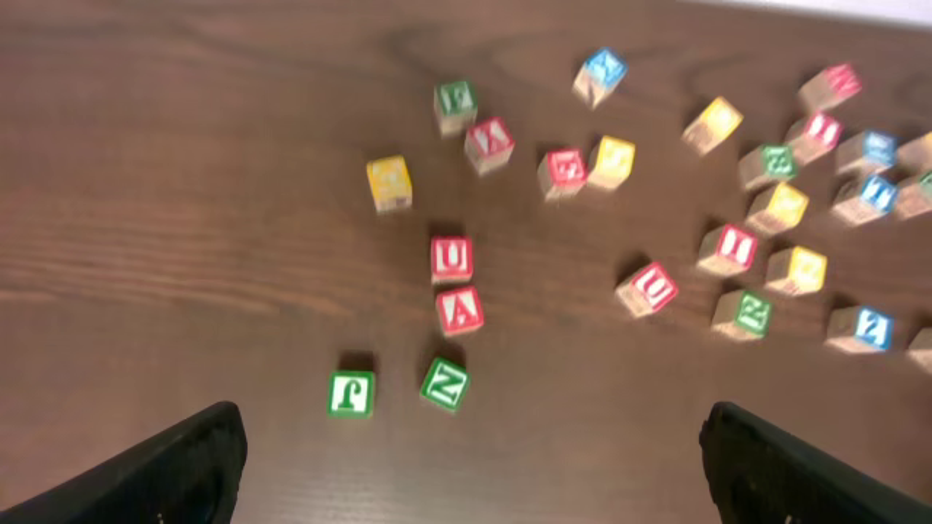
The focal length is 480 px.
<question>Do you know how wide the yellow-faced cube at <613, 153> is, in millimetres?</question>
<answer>Close to 36mm.</answer>
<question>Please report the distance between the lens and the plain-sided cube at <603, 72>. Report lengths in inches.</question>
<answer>It's roughly 16in from the lens.</answer>
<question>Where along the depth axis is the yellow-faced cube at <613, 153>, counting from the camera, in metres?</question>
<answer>Looks like 0.40m.</answer>
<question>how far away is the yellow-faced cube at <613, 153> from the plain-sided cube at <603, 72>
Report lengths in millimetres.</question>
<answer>About 79mm.</answer>
